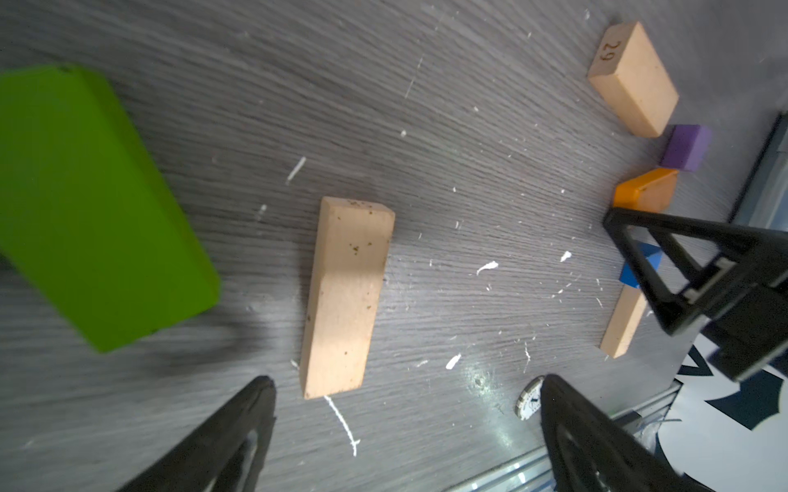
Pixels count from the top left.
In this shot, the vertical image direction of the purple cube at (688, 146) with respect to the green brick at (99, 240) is up.
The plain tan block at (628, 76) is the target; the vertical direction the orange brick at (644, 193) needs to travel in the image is up.
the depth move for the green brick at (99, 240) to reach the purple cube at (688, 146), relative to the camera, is farther
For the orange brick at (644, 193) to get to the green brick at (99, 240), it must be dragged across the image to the left.
